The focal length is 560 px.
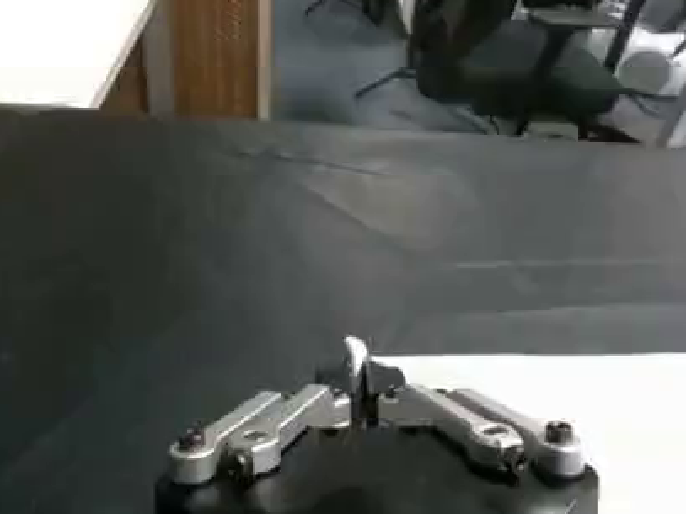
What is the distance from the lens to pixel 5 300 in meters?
0.24

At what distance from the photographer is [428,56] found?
151.5 cm

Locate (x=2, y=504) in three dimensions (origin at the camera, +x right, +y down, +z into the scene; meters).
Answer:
(-0.108, 0.079, 0.175)

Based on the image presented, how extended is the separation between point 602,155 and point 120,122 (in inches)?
13.19

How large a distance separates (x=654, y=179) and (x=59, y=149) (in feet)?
1.27

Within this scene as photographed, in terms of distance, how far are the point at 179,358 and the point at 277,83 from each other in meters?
2.34

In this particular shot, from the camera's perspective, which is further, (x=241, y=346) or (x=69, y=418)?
(x=241, y=346)

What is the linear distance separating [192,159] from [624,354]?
0.841ft

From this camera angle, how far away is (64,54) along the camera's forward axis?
0.46 metres

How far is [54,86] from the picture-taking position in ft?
1.35

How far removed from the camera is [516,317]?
0.27 m

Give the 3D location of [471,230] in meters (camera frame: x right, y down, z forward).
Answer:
(0.072, -0.015, 0.316)

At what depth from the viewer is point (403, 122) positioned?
2.22 meters

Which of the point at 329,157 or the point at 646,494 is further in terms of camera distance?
the point at 329,157

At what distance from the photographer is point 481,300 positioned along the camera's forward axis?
274 mm

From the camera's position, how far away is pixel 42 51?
457mm

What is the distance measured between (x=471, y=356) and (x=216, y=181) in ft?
0.57

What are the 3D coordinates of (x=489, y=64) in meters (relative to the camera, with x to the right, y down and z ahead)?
(0.366, -0.481, 1.385)

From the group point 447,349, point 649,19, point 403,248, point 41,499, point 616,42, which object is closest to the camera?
point 41,499

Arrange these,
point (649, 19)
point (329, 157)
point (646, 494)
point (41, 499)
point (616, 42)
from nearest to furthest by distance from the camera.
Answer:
point (41, 499) → point (646, 494) → point (329, 157) → point (616, 42) → point (649, 19)

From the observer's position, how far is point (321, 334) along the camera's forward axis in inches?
9.70

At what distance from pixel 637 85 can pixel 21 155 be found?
9.205 ft

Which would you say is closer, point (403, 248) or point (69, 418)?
point (69, 418)
